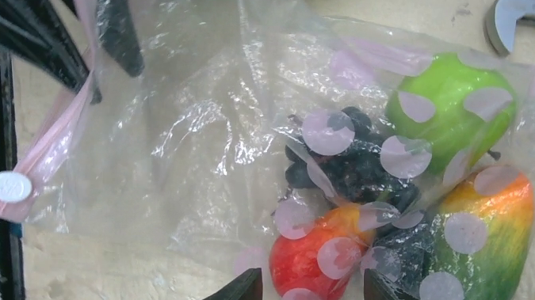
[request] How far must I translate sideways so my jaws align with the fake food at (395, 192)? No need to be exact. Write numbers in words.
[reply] right: two inches
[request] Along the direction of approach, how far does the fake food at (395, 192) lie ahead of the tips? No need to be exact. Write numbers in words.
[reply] two inches
